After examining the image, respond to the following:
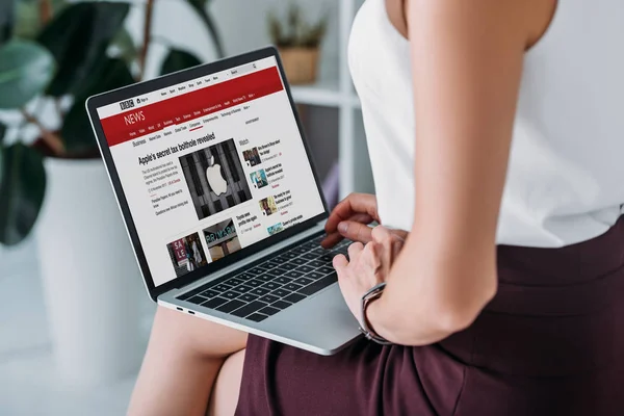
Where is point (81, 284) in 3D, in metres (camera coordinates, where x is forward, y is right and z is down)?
(1.91, -0.54, 0.18)

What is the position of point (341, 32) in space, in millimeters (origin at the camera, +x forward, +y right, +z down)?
(2123, 77, -458)

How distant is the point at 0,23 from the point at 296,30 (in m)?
0.90

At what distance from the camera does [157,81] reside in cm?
109

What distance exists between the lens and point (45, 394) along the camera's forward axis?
1.94m

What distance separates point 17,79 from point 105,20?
257 mm

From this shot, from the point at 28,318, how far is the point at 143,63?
847 millimetres

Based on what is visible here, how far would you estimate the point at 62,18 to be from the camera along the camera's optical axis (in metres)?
1.79

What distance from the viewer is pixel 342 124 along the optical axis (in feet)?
7.19

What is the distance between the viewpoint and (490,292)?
726 millimetres

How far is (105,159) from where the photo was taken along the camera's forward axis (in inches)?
40.8

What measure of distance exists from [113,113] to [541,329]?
0.60m

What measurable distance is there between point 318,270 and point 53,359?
1242mm

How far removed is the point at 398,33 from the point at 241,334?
1.45ft

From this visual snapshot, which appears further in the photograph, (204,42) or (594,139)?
(204,42)

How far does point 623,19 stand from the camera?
2.48ft

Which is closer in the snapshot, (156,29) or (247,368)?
(247,368)

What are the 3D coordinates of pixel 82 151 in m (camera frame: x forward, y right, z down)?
(1.85, -0.52, -0.13)

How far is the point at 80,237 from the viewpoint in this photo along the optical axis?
188cm

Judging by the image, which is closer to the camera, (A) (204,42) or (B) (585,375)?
(B) (585,375)

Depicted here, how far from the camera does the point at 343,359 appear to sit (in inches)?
35.4

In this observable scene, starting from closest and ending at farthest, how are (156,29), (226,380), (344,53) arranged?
(226,380), (344,53), (156,29)

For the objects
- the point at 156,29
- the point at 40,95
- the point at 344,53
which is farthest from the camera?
the point at 156,29
